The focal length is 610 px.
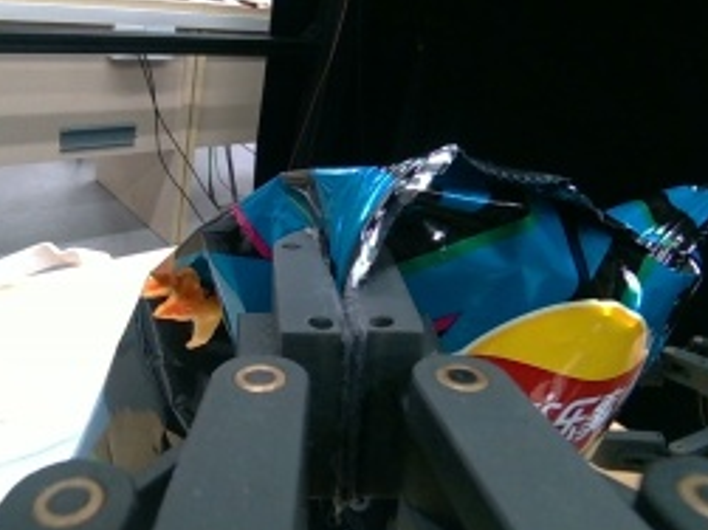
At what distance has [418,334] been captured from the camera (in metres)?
0.083

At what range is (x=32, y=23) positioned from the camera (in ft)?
3.995

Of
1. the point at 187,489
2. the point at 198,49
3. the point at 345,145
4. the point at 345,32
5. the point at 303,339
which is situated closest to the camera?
the point at 187,489

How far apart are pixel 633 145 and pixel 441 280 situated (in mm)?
1241

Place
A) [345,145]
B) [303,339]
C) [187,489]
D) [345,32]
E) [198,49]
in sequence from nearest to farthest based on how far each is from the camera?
[187,489] → [303,339] → [198,49] → [345,32] → [345,145]

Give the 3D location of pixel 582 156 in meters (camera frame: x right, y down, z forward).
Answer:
(0.451, -0.219, 1.301)

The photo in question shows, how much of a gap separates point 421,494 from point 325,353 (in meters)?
0.021

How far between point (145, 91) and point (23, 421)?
4.392ft

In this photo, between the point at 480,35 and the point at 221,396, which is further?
the point at 480,35

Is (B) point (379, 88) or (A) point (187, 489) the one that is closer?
(A) point (187, 489)

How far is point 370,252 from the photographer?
0.332 feet

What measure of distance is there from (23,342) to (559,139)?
3.829 ft

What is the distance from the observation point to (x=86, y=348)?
0.429 metres

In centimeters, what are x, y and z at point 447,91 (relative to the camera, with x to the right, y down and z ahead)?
(21.5, -41.2, 148.5)

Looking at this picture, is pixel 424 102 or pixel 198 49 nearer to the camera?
pixel 198 49

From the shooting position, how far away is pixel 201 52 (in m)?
1.385

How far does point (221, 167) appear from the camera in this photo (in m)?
1.877

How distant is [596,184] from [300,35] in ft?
2.485

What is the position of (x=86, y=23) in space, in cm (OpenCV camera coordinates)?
(-60.6, -54.8, 129.7)

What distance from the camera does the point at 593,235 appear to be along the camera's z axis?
128 mm

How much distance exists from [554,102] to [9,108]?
1.215 meters

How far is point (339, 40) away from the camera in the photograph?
148.8 centimetres

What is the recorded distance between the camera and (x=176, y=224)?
179.6 centimetres
